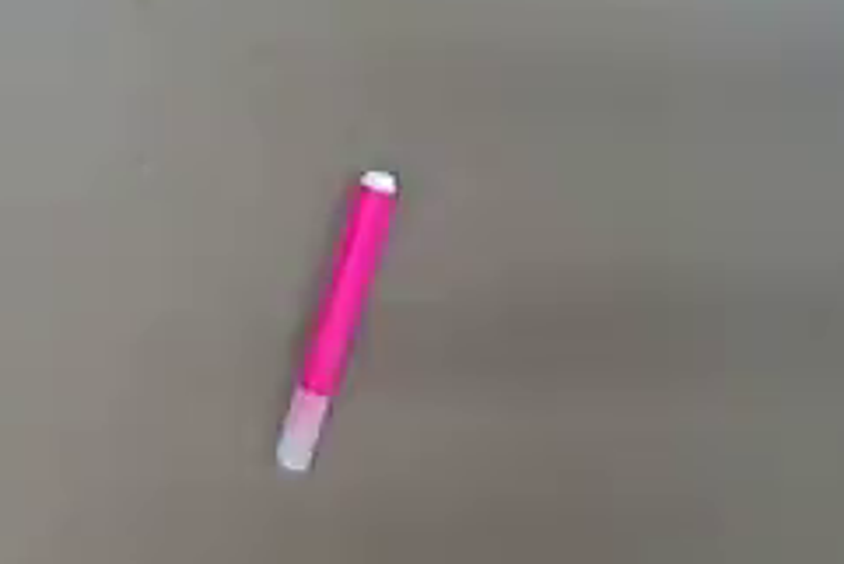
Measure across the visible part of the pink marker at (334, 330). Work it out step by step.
Real span ≈ 13.4 cm
Edge pixels: (290, 471), (384, 174)
Apparent span = √((384 - 290)² + (471 - 174)²) = 312 px
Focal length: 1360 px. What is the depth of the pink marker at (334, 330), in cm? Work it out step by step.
Distance = focal length × real span / apparent span = 1360 × 13.4 / 312 = 58.4 cm
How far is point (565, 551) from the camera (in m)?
0.62
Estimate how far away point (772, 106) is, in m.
0.57
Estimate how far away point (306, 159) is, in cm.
56.0
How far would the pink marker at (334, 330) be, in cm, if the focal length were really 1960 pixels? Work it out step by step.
Distance = focal length × real span / apparent span = 1960 × 13.4 / 312 = 84.2 cm
